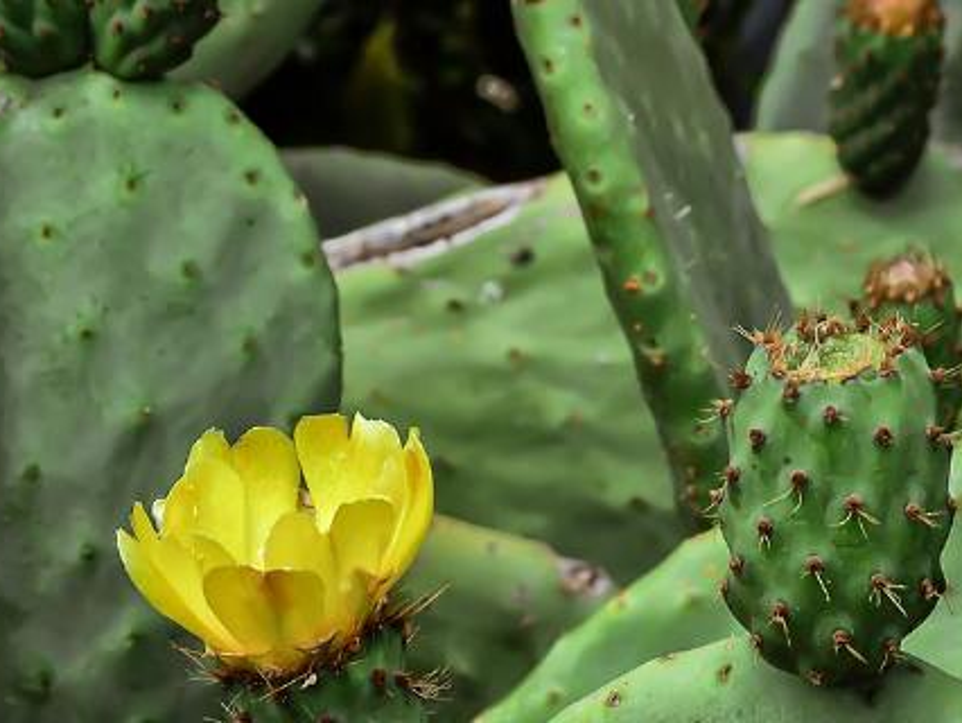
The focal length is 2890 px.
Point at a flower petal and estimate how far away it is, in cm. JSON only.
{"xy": [159, 581], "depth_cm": 55.5}
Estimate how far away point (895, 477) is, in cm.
55.4
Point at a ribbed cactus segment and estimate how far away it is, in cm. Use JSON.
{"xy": [836, 495], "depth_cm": 55.5}
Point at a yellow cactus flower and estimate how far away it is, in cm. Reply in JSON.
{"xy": [283, 538], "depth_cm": 54.8}
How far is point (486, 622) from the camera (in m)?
0.78
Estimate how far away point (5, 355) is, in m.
0.70
